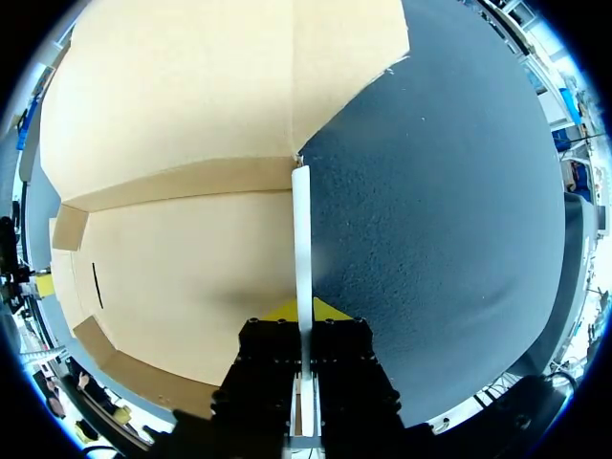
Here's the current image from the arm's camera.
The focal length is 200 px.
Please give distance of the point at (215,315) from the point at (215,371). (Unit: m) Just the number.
0.051
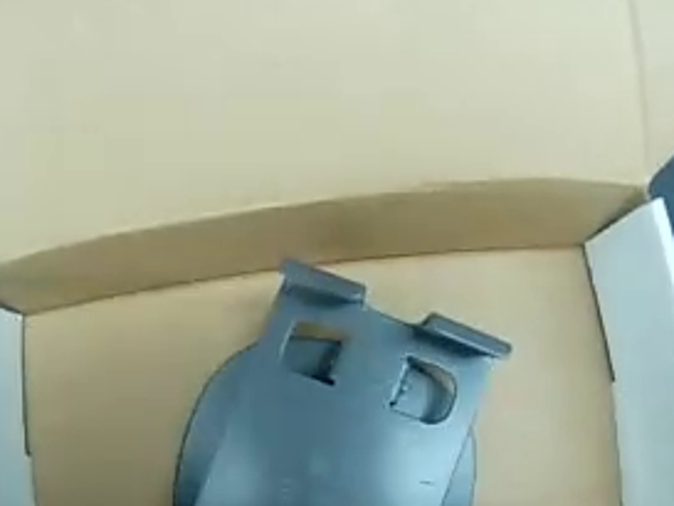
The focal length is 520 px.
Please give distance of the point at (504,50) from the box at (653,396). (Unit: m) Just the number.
0.104
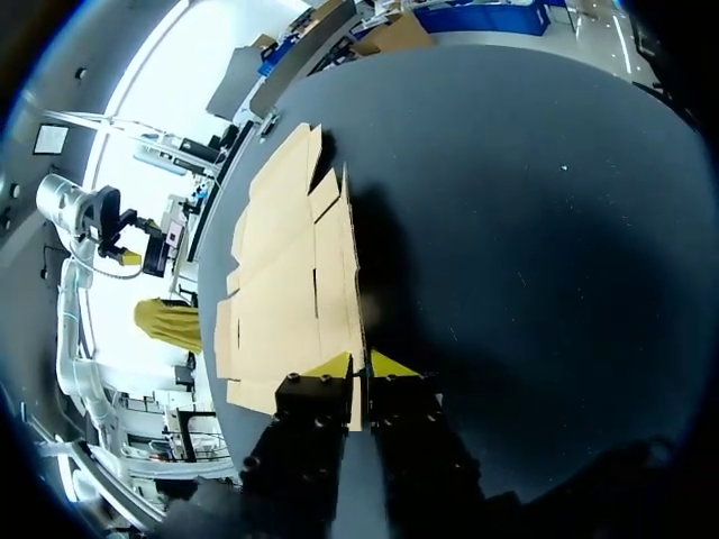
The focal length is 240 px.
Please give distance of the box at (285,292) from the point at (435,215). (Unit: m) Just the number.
0.146
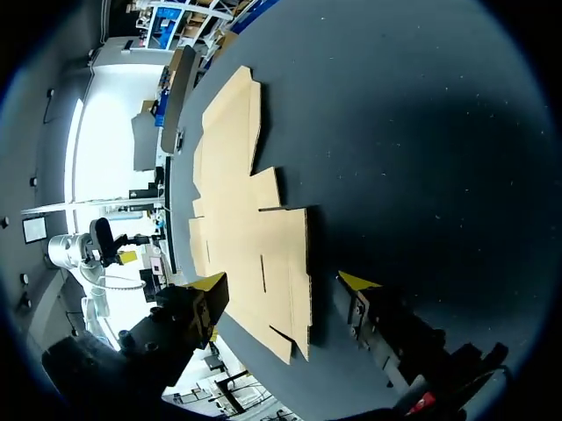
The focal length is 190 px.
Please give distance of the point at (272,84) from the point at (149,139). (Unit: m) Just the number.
3.136
